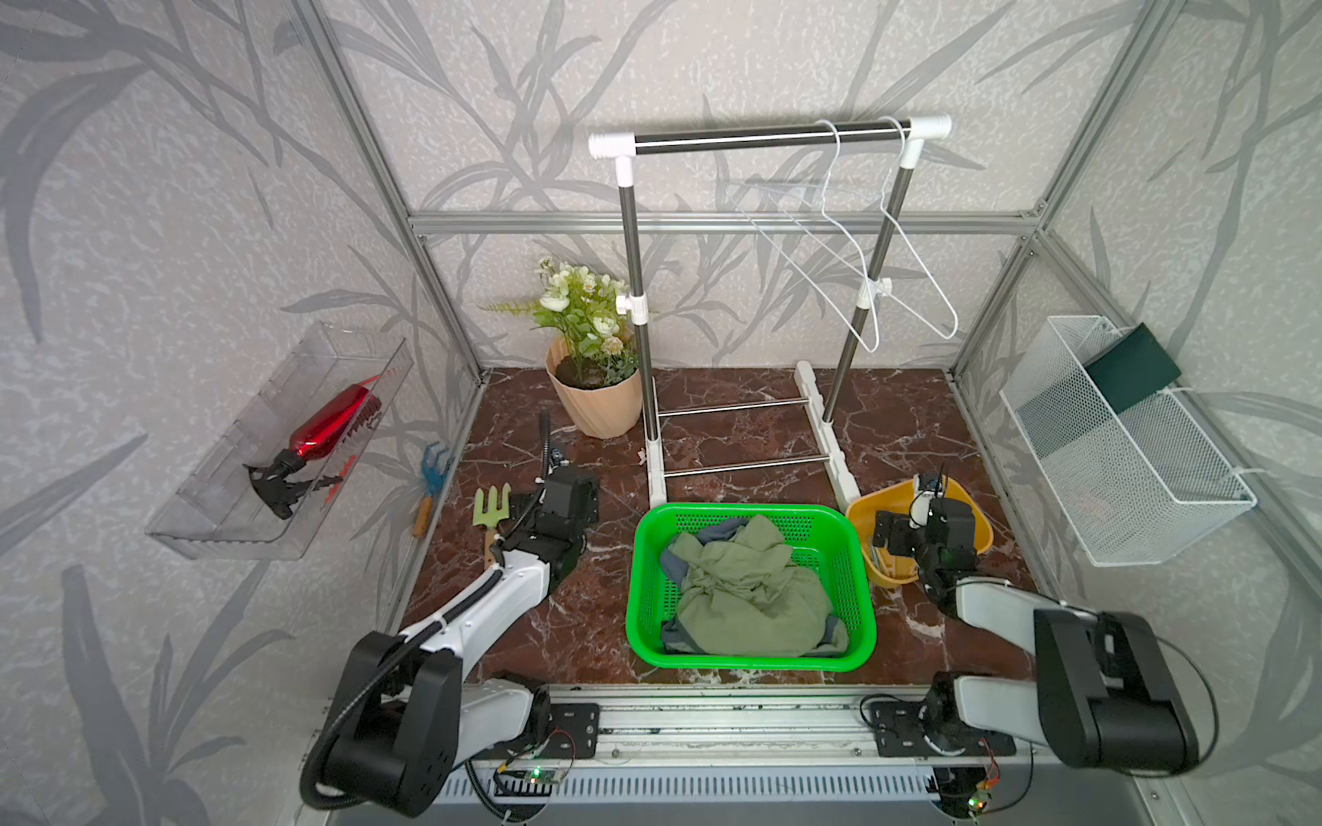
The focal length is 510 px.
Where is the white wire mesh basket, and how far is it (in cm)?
(1137, 497), 63.0 cm
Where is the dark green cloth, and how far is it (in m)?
(1119, 373), 0.748 m
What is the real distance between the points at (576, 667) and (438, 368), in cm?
70.4
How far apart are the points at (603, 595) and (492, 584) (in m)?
0.374
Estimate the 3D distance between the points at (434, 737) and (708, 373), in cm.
92.9
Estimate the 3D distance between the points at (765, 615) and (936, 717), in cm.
25.4
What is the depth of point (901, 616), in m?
0.859
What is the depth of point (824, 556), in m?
0.919
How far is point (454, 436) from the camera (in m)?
1.169
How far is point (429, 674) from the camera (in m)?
0.417
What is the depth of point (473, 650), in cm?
47.9
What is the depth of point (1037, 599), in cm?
54.8
